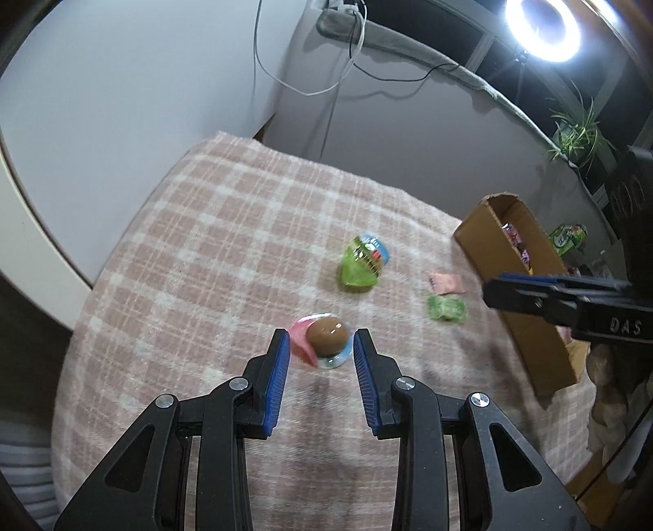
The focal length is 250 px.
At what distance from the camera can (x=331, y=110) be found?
1.840 feet

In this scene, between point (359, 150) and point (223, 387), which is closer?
point (223, 387)

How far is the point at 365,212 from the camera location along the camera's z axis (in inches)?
9.91

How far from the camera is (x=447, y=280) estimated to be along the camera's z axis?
23.4cm

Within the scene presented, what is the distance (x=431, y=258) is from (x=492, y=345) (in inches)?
4.68

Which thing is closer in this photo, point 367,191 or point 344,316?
point 344,316

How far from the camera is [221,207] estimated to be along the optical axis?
0.664 ft

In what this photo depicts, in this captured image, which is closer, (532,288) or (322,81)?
(532,288)

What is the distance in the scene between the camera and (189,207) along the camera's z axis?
7.54 inches

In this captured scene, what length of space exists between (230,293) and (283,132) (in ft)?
2.038

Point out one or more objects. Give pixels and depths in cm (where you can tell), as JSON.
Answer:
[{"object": "pink-and-white checked counter", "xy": [212, 253], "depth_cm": 17.9}, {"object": "ring lamp", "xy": [543, 29]}, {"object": "clear pink-and-blue wrapper", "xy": [326, 338]}]

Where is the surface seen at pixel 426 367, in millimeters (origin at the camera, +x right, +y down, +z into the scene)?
(86, 78, 182)

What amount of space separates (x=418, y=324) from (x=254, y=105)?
0.466 m

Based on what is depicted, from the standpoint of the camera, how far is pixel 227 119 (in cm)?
31.3

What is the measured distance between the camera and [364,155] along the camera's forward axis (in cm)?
65.6

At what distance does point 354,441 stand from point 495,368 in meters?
0.171

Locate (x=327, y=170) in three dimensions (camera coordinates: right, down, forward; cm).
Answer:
(0.6, -11.4, 26.7)

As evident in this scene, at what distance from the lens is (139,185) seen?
172 millimetres
